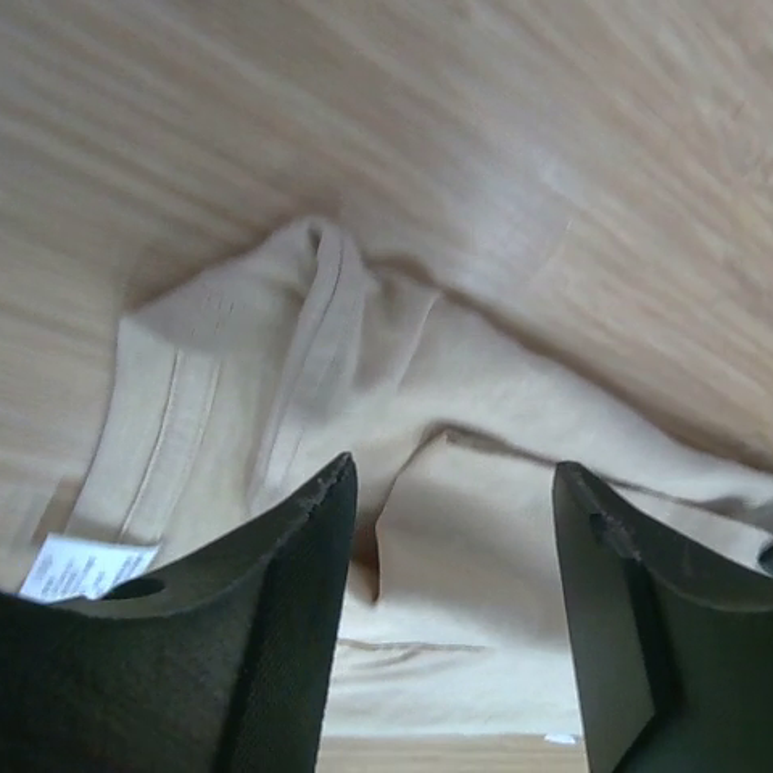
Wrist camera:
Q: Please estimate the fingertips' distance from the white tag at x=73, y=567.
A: 12.5 cm
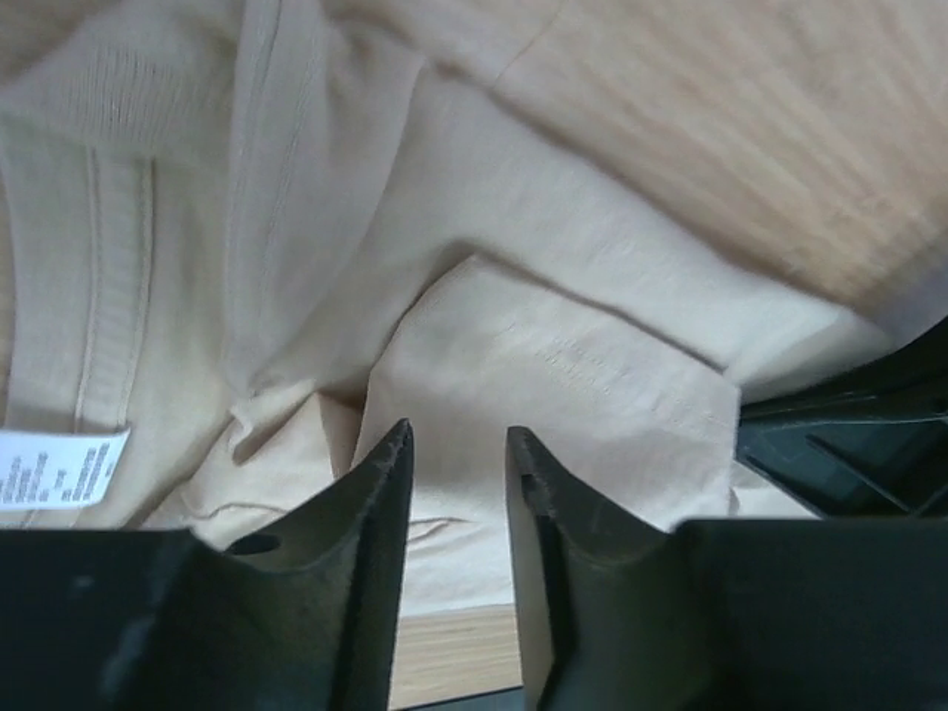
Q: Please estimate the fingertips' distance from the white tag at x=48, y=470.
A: 10.4 cm
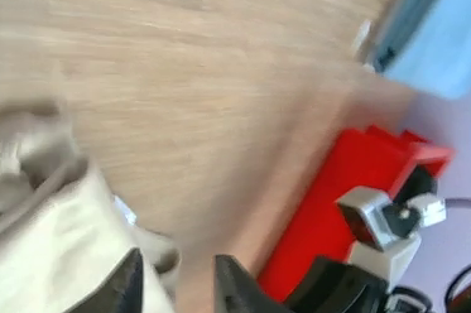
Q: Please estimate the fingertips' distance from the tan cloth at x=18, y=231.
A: 8.6 cm
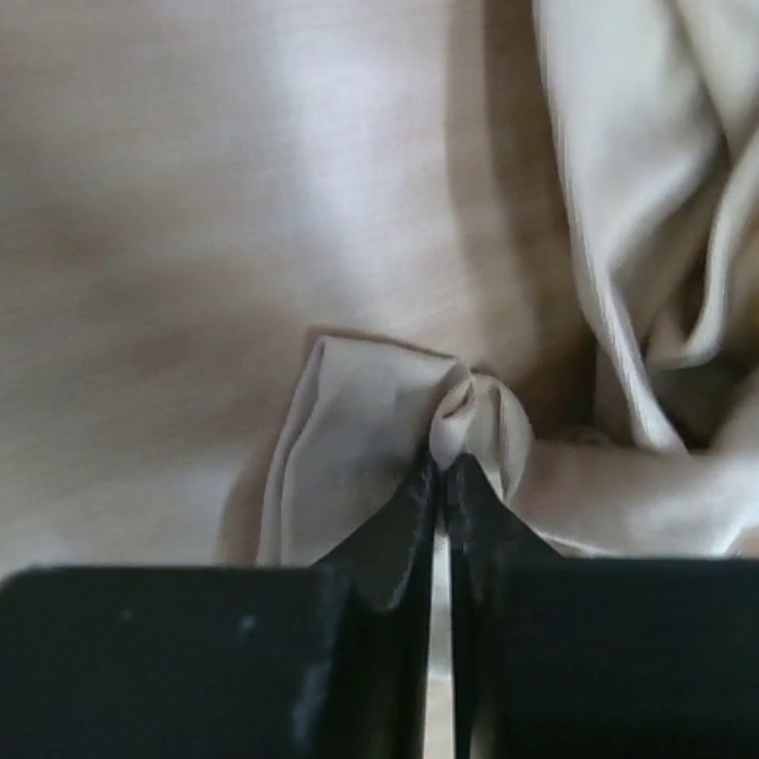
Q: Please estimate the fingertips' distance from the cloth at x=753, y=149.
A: 9.9 cm
